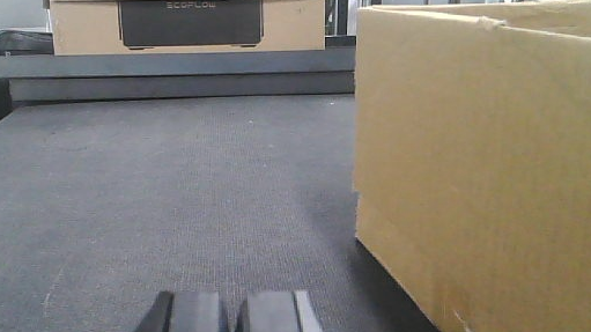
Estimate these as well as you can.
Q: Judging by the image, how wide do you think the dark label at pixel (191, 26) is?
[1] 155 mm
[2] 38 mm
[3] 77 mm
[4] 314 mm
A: [3]
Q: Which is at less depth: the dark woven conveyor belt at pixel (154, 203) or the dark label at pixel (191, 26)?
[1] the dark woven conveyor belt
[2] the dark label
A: [1]
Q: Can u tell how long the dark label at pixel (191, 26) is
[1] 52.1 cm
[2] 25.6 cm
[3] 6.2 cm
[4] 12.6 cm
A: [2]
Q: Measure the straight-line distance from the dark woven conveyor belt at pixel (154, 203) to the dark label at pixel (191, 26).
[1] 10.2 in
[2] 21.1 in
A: [2]
